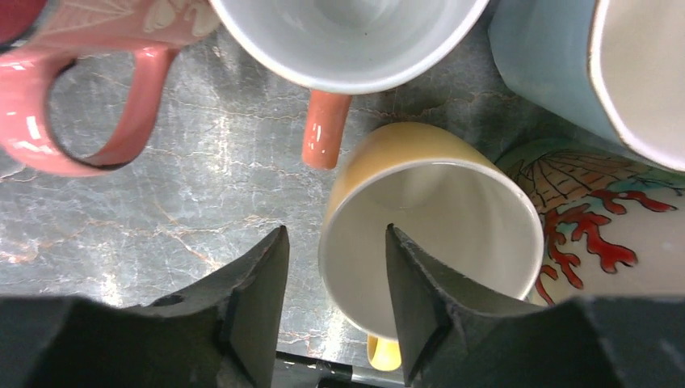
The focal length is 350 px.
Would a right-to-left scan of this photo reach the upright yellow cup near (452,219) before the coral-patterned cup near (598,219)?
no
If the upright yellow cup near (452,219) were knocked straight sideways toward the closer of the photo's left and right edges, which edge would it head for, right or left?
right
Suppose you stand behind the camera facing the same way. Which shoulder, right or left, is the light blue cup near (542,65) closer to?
right
